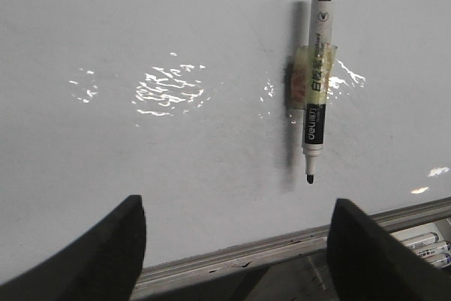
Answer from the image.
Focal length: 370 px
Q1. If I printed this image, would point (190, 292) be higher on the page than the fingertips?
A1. no

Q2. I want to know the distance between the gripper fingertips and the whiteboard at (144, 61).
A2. approximately 12.7 cm

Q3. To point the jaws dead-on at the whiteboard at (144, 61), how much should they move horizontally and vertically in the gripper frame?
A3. left: 5.3 cm and up: 2.8 cm

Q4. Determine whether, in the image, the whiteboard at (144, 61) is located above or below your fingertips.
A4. above

